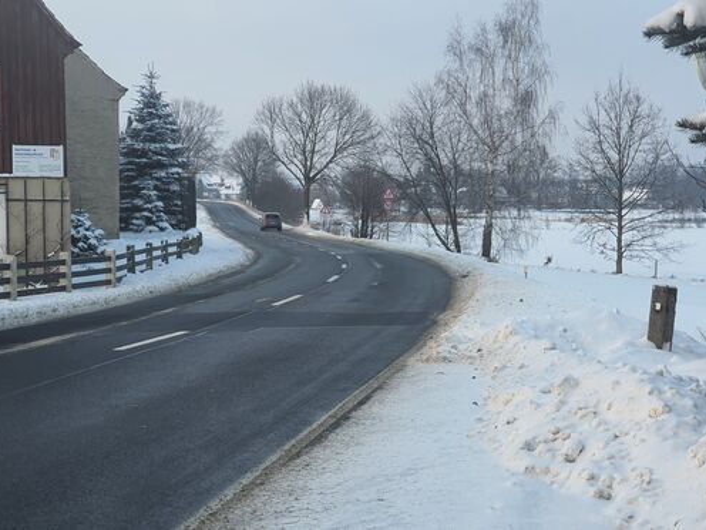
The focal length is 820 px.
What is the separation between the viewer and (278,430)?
732 cm

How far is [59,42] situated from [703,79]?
21.7 metres

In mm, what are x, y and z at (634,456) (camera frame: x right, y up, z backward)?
(1845, -1257, -5298)

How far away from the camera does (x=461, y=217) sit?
1822 inches

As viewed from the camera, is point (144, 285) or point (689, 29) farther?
point (144, 285)

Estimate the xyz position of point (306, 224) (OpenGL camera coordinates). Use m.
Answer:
(-4.36, 3.84, -77.92)

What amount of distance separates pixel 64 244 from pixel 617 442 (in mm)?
20387

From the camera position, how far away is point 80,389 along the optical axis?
8936mm

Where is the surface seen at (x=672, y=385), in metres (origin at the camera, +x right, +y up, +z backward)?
(2.54, -0.96, -6.40)

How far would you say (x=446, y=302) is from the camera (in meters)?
18.7

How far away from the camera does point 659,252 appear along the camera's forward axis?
44686 mm

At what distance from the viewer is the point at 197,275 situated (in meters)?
25.9

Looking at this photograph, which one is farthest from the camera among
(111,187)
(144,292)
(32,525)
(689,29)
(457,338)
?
(111,187)

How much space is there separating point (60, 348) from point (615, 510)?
919 centimetres

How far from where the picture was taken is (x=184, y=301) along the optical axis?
62.9 ft

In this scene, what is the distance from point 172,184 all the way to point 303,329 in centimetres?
3170

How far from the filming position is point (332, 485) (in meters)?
5.66

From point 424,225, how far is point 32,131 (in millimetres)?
52166

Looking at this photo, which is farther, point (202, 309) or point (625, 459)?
point (202, 309)

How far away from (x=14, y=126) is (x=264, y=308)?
9514 millimetres

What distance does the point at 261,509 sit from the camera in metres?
5.20

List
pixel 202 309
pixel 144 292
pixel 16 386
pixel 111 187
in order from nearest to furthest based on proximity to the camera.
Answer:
pixel 16 386
pixel 202 309
pixel 144 292
pixel 111 187

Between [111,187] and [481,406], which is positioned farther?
[111,187]
